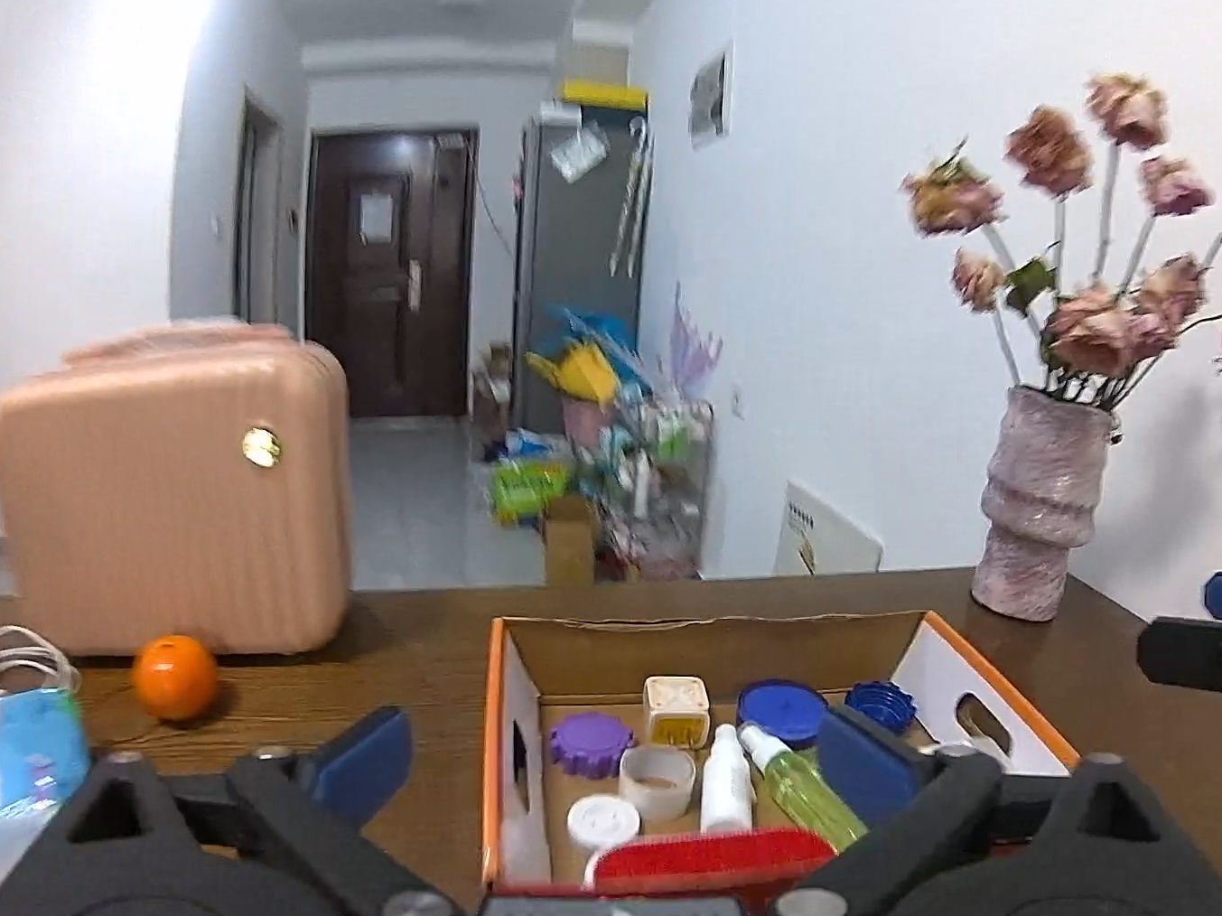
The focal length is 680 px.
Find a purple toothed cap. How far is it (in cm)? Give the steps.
Pixel: (592, 744)
Endpoints: (548, 745), (633, 745)
Size in the image = 633 - 548 = 85 px
Physical size ~ 5.3 cm
Distance from the camera = focal length * physical size / size in the image = 680 * 5.3 / 85 = 42.4 cm
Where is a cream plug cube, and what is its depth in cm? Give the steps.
Pixel: (676, 708)
Endpoints: (645, 713), (710, 713)
Size in the image = 710 - 645 = 65 px
Physical size ~ 4.2 cm
Distance from the camera = focal length * physical size / size in the image = 680 * 4.2 / 65 = 43.9 cm
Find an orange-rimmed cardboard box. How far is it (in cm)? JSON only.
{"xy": [506, 668], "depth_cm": 39.7}
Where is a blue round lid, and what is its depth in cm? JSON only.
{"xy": [781, 713], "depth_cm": 45.2}
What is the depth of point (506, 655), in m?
0.409
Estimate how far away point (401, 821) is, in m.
0.352
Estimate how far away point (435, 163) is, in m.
3.970
